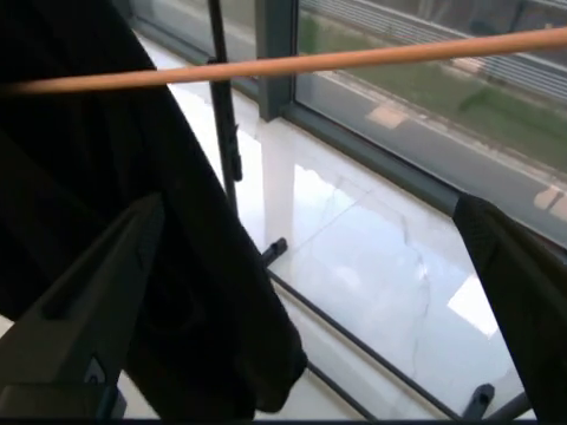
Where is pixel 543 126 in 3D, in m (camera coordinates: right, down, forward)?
(0.743, -0.244, 1.089)

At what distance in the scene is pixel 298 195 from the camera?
4.888ft

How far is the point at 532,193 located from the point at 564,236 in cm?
17.0

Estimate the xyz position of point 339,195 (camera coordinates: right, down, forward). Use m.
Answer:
(0.217, -0.065, 1.479)

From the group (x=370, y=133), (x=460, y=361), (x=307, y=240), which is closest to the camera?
(x=460, y=361)

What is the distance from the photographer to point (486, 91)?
3.800ft

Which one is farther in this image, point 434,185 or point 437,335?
point 434,185

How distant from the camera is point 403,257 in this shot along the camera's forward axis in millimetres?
1281

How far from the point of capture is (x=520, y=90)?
1.084m

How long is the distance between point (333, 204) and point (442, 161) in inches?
16.74

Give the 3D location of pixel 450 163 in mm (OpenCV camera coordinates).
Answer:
(603, -176, 1382)

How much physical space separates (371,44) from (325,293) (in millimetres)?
887

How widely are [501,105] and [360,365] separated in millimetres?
870

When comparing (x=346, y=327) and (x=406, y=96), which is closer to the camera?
(x=346, y=327)

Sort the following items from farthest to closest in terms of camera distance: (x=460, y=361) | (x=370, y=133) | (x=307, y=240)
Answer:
1. (x=370, y=133)
2. (x=307, y=240)
3. (x=460, y=361)

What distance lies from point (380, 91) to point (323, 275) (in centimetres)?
73.4

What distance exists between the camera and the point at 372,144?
5.233 ft

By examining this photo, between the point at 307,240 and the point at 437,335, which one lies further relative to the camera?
the point at 307,240

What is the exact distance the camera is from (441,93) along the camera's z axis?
4.171 feet

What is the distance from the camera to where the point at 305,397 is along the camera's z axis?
1.009 m

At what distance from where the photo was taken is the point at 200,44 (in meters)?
2.231

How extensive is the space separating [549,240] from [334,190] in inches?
28.95

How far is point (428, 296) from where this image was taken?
118.6 centimetres
